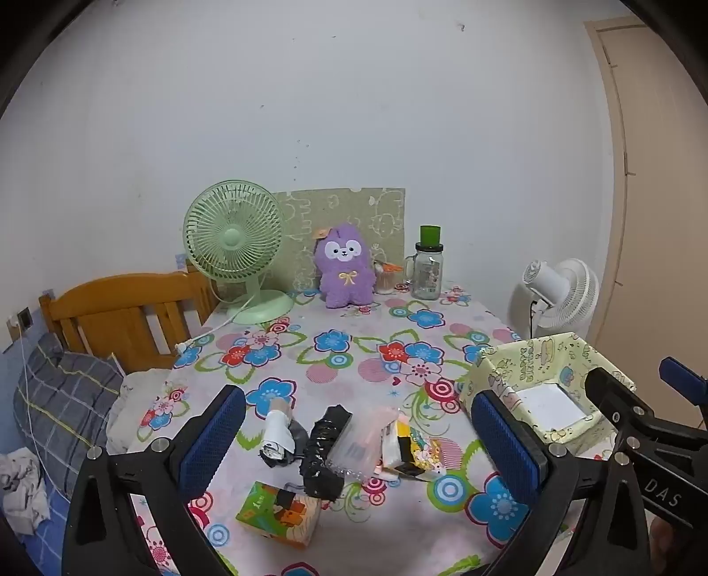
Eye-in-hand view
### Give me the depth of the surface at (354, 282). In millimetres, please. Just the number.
647

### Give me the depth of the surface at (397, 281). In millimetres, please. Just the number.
790

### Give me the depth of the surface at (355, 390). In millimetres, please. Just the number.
395

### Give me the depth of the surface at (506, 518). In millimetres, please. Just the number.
186

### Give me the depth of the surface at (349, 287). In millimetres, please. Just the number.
645

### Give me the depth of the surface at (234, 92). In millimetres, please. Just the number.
506

